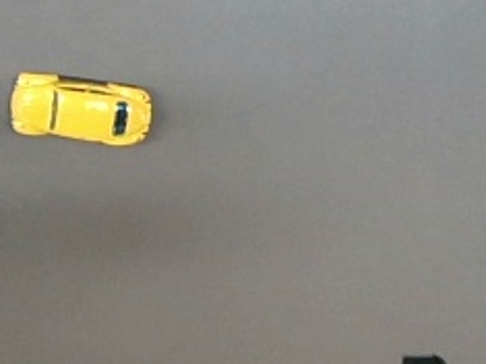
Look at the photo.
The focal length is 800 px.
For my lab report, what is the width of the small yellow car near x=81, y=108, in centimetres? 4.4 cm or so.
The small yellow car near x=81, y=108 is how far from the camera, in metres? The depth is 0.579 m.
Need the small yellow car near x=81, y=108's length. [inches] I'd say 4.1 in.
